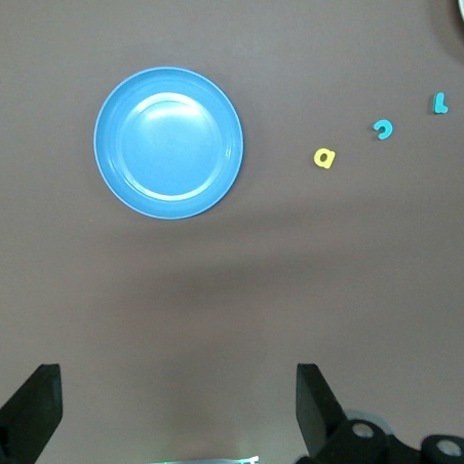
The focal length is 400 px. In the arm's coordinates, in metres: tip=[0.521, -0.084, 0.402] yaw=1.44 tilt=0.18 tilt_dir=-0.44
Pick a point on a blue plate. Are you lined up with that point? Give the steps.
Blue plate: at (168, 136)
Going straight down, the gripper lands at: (213, 193)
Offset right in the picture ≈ -0.060 m
Offset up in the picture ≈ 0.077 m
Picture right, in the arm's axes = (cos(yaw), sin(yaw)) = (cos(1.44), sin(1.44)) = (0.130, 0.991)
Picture up, in the arm's axes = (-sin(yaw), cos(yaw)) = (-0.991, 0.130)
Move = offset right × picture right + offset up × picture up = -0.060 × (0.130, 0.991) + 0.077 × (-0.991, 0.130) = (-0.084, -0.049) m
Target = tip + move = (0.521, -0.084) + (-0.084, -0.049) = (0.437, -0.133) m
Distance to move = √((-0.084)² + (-0.049)²) = 0.097 m
Lined up (within 0.02 m)? 0.097 ≥ 0.02, so no
